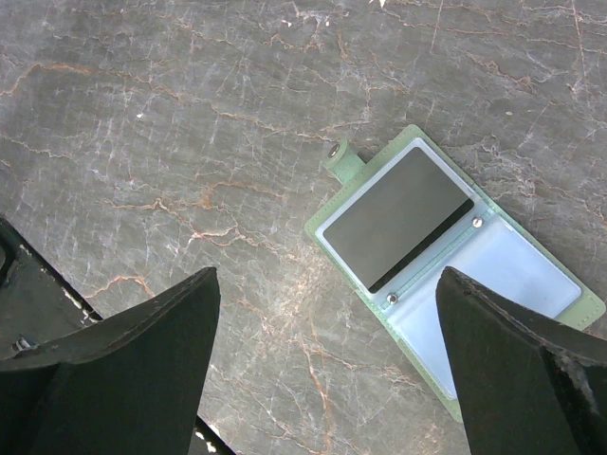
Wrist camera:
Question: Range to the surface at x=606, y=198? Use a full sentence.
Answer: The surface at x=606, y=198 lies at roughly 223 mm from the camera.

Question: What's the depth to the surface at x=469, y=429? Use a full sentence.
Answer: The range from the camera to the surface at x=469, y=429 is 111 mm.

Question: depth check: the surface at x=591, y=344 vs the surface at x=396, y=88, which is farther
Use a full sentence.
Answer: Comparing how far the surface at x=591, y=344 and the surface at x=396, y=88 are from the camera, the farther is the surface at x=396, y=88.

